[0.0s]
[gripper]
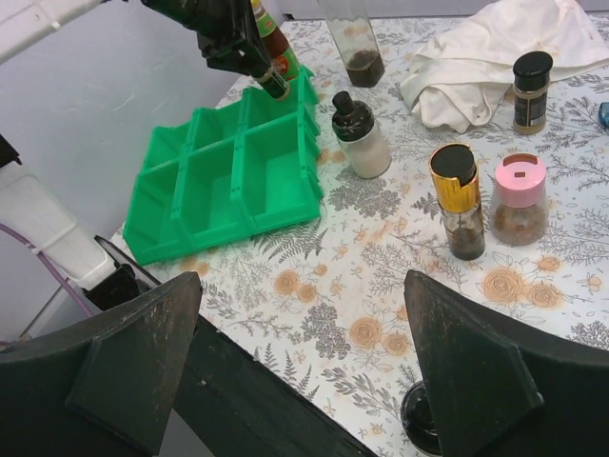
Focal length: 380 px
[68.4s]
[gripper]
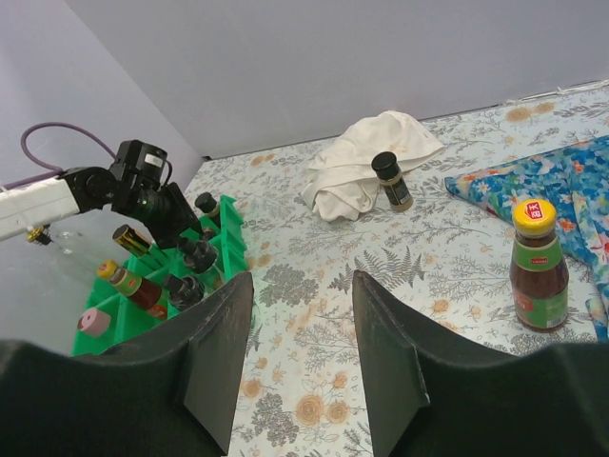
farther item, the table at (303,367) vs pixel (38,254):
Pixel (38,254).
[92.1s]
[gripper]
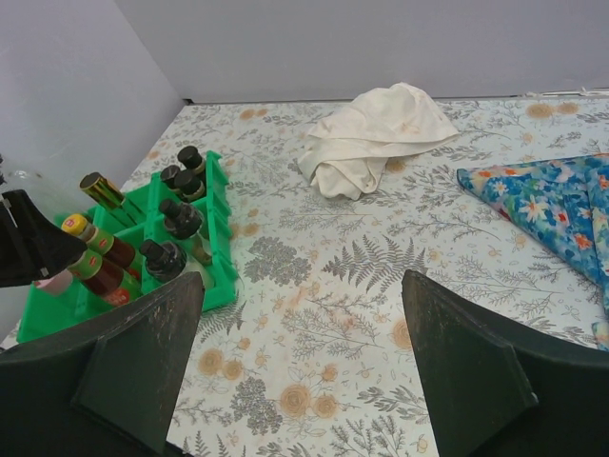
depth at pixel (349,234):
60.5 cm.
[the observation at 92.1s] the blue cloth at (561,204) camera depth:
49.9 cm.
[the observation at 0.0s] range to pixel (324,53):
82.0 cm.
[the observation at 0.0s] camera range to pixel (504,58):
53.3 cm.
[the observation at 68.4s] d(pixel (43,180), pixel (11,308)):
43.5 cm.
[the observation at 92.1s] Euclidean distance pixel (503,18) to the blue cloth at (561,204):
32.4 cm.
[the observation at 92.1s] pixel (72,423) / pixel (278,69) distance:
87.9 cm.
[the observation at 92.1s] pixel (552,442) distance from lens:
6.3 cm.
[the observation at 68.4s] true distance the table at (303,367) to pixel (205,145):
80.0 cm.
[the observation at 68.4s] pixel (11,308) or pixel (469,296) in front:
Pixel (469,296).
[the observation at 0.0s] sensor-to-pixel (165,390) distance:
11.1 cm.
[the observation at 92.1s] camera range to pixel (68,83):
79.6 cm.
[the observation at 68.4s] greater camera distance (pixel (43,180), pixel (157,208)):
Pixel (157,208).
